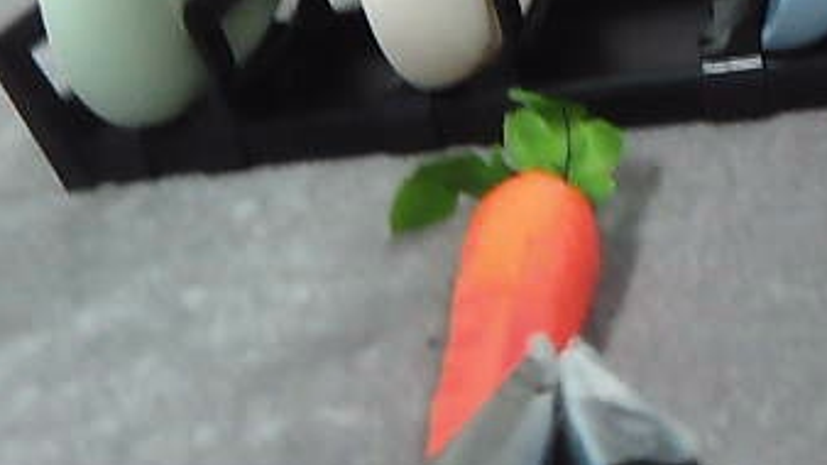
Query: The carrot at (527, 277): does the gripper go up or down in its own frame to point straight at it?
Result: Down.
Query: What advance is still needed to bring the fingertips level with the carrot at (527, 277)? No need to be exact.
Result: Approx. 17cm.
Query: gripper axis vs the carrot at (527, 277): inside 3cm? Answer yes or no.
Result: No.
